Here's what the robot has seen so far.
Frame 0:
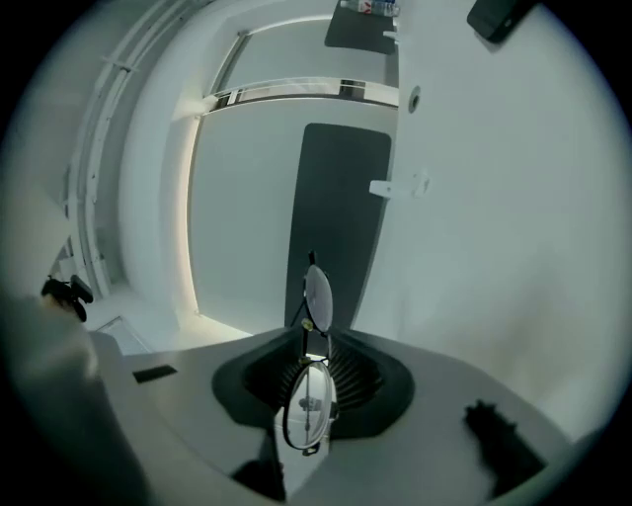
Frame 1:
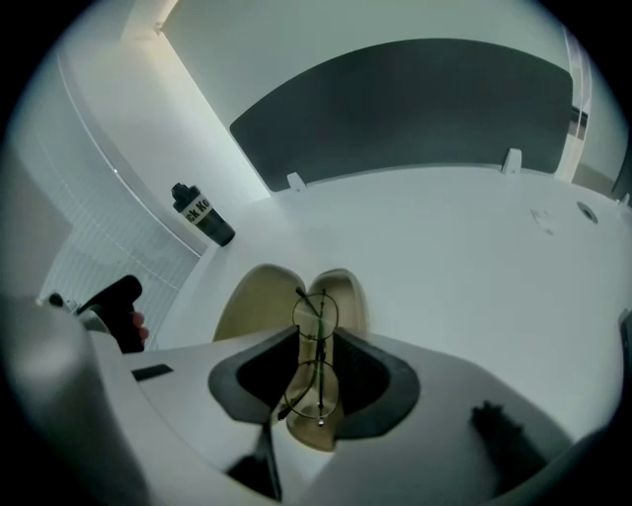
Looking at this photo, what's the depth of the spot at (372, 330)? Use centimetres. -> 13.8 cm
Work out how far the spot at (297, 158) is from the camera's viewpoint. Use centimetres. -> 33.4 cm
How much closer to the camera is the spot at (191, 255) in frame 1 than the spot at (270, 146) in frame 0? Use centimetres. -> 9.8 cm
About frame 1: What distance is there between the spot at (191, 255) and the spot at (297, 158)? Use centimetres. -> 50.4 cm
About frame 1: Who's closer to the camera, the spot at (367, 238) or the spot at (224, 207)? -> The spot at (367, 238)
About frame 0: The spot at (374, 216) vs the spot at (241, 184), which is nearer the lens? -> The spot at (374, 216)
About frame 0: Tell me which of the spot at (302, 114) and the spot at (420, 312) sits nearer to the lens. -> The spot at (420, 312)
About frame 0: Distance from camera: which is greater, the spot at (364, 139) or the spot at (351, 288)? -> The spot at (351, 288)
